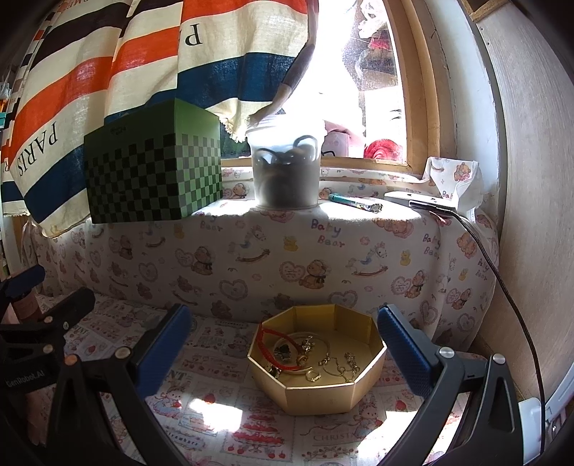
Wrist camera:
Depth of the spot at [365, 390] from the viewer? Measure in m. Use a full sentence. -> The spot at [365, 390] lies at roughly 0.148 meters from the camera.
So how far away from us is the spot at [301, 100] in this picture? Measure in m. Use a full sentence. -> The distance from the camera to the spot at [301, 100] is 0.380 meters.
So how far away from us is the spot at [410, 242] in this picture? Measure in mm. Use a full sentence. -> In this image, the depth of the spot at [410, 242] is roughly 216 millimeters.
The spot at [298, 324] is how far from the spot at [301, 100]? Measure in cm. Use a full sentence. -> In the real scene, the spot at [301, 100] and the spot at [298, 324] are separated by 40.8 centimeters, point to point.
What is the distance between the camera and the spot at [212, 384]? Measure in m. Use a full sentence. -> The camera is separated from the spot at [212, 384] by 0.171 meters.
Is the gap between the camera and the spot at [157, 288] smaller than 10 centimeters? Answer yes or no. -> no
